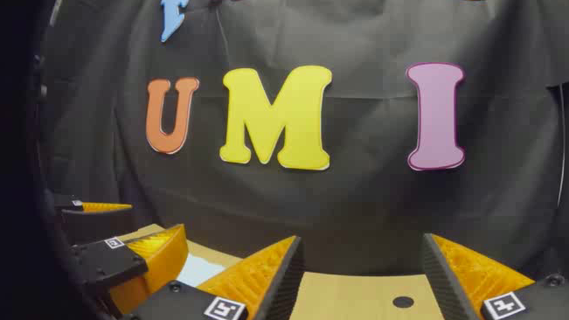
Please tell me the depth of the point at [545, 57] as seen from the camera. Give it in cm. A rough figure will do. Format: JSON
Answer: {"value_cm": 58}
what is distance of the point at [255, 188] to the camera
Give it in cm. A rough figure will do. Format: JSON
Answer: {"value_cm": 90}
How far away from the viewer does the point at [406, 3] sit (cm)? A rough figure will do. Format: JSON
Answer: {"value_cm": 68}
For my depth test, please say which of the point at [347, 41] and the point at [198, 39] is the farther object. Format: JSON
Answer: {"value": "point at [198, 39]"}
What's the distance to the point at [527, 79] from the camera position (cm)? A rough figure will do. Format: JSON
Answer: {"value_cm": 60}
